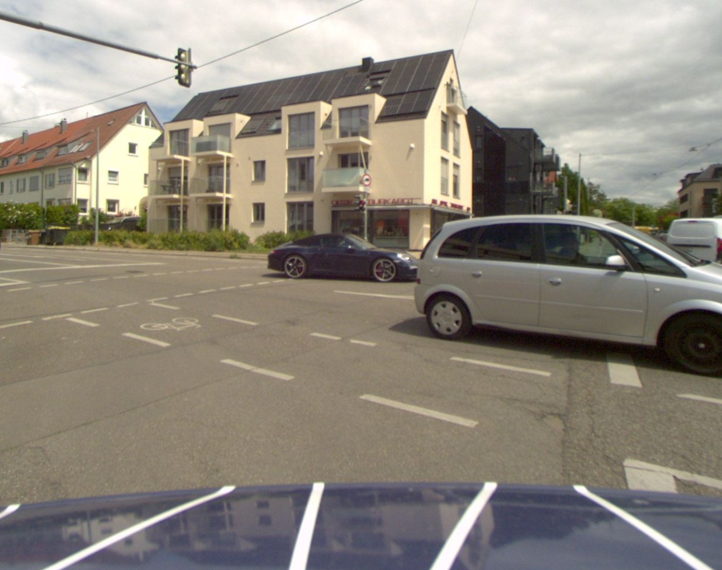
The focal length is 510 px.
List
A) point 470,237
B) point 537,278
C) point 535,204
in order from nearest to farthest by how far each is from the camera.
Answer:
point 537,278 < point 470,237 < point 535,204

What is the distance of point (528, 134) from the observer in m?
43.4

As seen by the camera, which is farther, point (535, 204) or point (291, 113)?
point (535, 204)

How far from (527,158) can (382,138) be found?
60.7 ft

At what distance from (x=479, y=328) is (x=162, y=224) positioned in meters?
34.4

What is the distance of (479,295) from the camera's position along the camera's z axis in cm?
629

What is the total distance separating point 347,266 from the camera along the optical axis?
13.8 metres

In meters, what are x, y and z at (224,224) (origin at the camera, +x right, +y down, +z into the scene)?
(-9.09, -3.98, 32.64)

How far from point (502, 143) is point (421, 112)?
686 inches

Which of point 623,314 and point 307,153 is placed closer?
point 623,314

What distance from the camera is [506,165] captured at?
42.9 metres

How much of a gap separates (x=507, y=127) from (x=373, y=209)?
21844mm

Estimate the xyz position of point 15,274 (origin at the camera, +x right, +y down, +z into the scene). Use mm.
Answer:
(-10143, -296, 14098)

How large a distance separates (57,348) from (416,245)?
195 inches

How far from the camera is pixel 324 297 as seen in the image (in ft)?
36.7

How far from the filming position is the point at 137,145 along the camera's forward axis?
48.5 metres

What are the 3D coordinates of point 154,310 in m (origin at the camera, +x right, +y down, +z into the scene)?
(-3.87, 0.46, 9.24)

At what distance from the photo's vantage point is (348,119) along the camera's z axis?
1161 inches

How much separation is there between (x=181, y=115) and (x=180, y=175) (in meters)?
6.34

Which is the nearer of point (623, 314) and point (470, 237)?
point (623, 314)

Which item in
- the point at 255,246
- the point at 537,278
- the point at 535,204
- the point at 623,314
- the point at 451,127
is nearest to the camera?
the point at 623,314

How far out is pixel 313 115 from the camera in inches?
1255

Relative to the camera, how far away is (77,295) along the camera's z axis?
35.3ft
